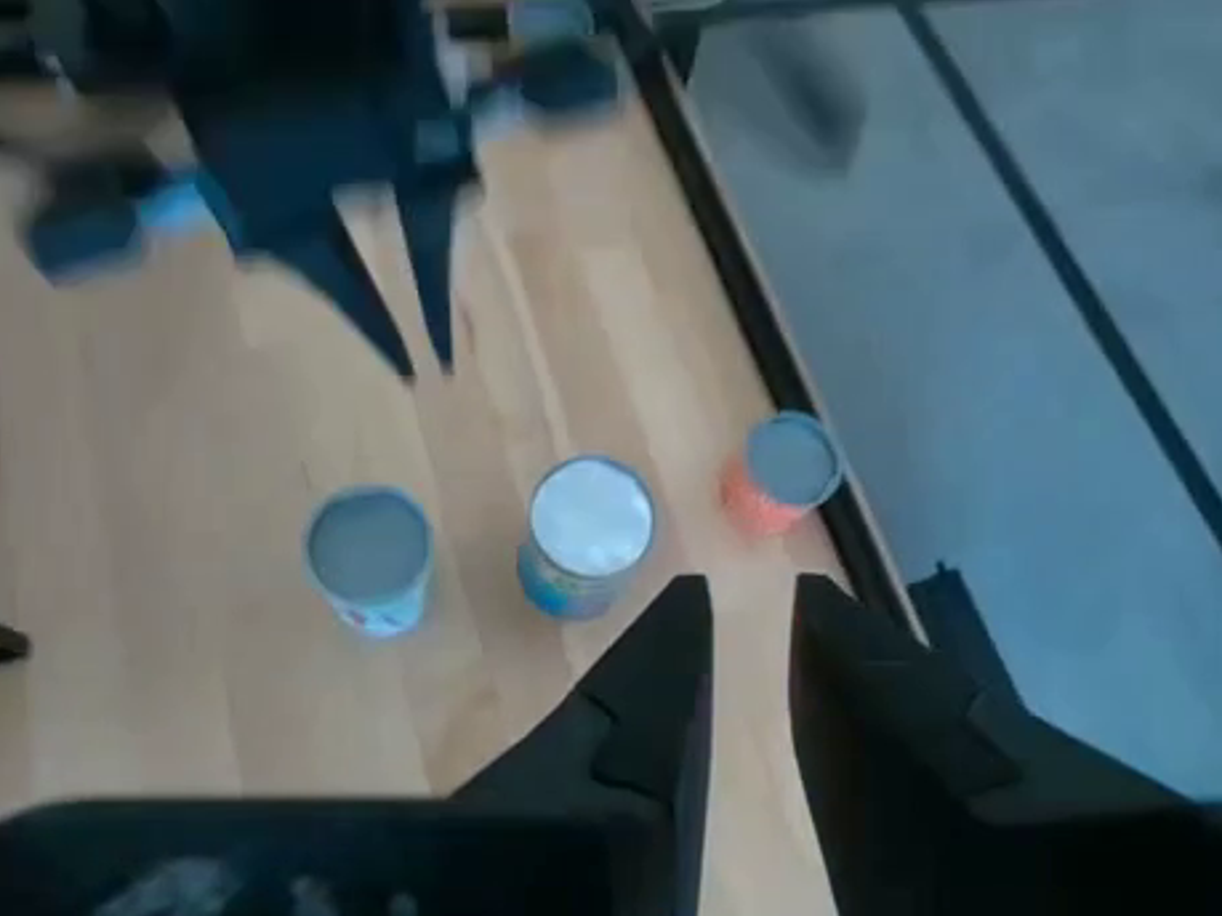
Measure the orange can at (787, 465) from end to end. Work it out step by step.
True size ≈ 8.2 cm
Opposite edges: (727, 513), (827, 434)
Size in the image = √((827 − 727)² + (513 − 434)²) = 127 px
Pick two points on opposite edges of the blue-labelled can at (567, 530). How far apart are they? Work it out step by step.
True size ≈ 6.1 cm
Opposite edges: (530, 511), (635, 564)
Size in the image = √((635 − 530)² + (564 − 511)²) = 118 px
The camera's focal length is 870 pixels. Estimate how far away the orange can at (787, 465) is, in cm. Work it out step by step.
Distance from the camera = focal length × true size ÷ size in the image = 870 × 8.2 ÷ 127 = 56.2 cm
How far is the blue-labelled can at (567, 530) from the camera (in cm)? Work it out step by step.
Distance from the camera = focal length × true size ÷ size in the image = 870 × 6.1 ÷ 118 = 45.0 cm
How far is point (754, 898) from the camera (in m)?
0.486
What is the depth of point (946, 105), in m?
2.080
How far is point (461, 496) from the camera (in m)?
0.547
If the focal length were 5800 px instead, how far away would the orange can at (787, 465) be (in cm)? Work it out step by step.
Distance from the camera = focal length × true size ÷ size in the image = 5800 × 8.2 ÷ 127 = 374.5 cm
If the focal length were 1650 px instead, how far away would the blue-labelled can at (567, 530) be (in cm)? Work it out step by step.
Distance from the camera = focal length × true size ÷ size in the image = 1650 × 6.1 ÷ 118 = 85.3 cm
